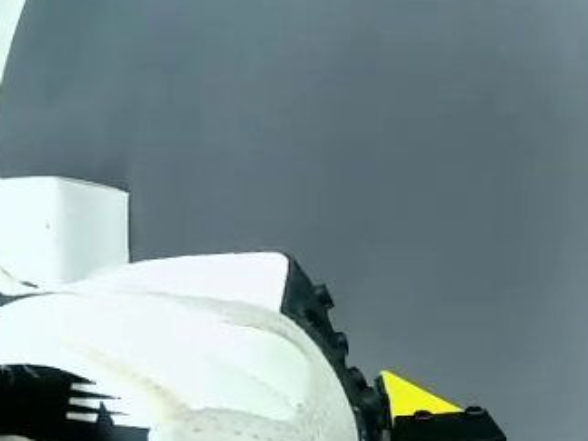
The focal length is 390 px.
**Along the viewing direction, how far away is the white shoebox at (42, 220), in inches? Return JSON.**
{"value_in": 11.3}

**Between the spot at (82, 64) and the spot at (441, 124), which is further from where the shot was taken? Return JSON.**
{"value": "spot at (82, 64)"}

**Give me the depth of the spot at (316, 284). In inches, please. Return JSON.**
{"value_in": 15.4}

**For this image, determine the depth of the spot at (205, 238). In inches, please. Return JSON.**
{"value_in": 16.2}

